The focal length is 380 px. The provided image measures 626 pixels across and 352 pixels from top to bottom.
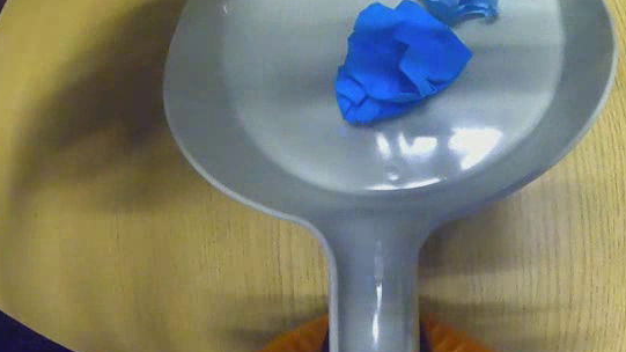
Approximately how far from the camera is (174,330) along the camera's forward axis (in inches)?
7.86

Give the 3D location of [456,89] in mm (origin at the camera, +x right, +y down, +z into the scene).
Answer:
(64, -44, 153)

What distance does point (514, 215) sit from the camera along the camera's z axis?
142 mm

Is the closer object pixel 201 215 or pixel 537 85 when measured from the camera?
pixel 537 85

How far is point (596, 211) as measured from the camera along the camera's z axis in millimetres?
127

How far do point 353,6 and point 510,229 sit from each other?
0.480 ft

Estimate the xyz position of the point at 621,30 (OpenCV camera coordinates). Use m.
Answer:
(0.155, -0.086, 0.127)

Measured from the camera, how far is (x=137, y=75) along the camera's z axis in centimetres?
23.3

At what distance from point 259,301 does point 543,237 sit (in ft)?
0.462

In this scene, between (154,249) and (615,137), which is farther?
(154,249)

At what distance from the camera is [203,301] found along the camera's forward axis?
0.193 meters

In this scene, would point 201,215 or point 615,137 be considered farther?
point 201,215

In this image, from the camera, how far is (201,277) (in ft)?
0.636

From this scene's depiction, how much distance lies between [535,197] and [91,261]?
283mm

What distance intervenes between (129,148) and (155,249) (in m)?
0.076

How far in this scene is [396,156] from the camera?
0.511 ft

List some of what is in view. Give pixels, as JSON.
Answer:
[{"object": "dark blue crumpled ball", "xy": [398, 60]}]

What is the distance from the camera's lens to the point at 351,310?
0.119 meters
